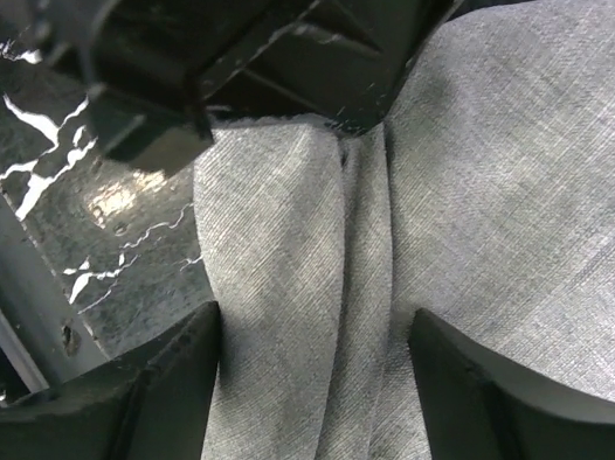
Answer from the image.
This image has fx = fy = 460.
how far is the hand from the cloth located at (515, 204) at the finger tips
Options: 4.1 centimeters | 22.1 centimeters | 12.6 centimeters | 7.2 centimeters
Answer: 7.2 centimeters
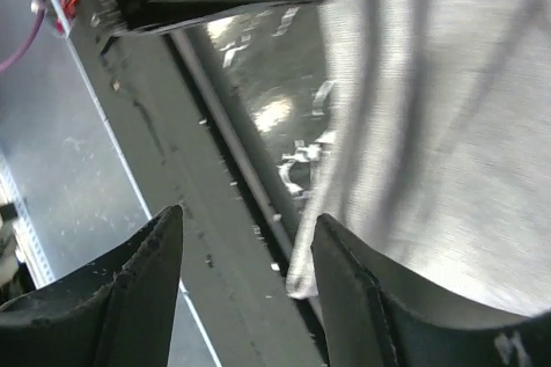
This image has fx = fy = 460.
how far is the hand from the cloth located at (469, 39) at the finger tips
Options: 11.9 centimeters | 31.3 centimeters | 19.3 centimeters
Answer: 11.9 centimeters
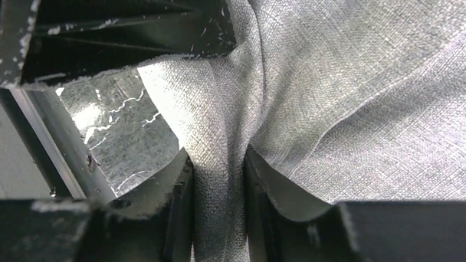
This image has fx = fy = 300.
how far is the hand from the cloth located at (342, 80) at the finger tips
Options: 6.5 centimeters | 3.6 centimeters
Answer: 6.5 centimeters
